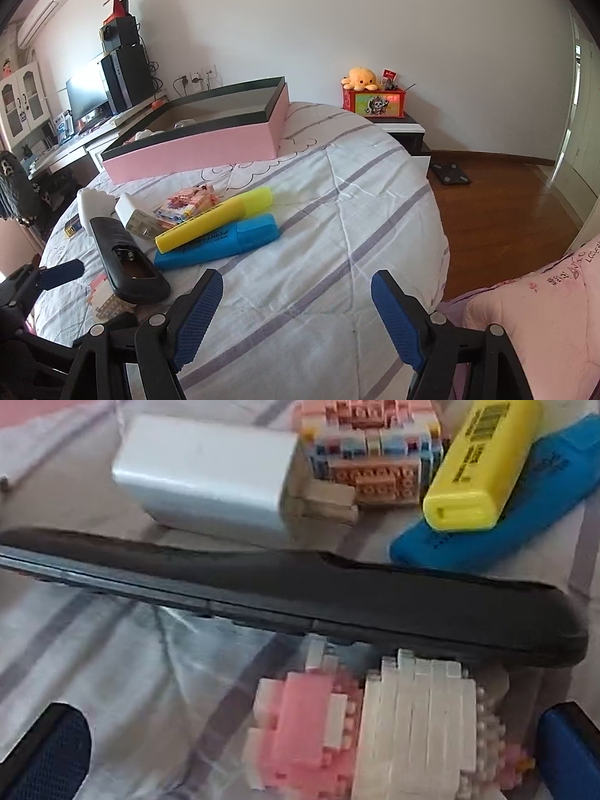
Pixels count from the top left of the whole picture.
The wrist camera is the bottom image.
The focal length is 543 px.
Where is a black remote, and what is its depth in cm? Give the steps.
Location: (287, 593)
Edge pixels: (283, 632), (295, 549)
Span in pixels = sqrt((295 - 283)^2 + (632 - 549)^2) = 84 px
Physical span ≈ 1.8 cm
Distance from the camera = focal length * physical span / span in pixels = 543 * 1.8 / 84 = 11.6 cm
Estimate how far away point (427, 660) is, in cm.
10.5
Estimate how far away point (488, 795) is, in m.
0.090
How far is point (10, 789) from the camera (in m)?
0.075
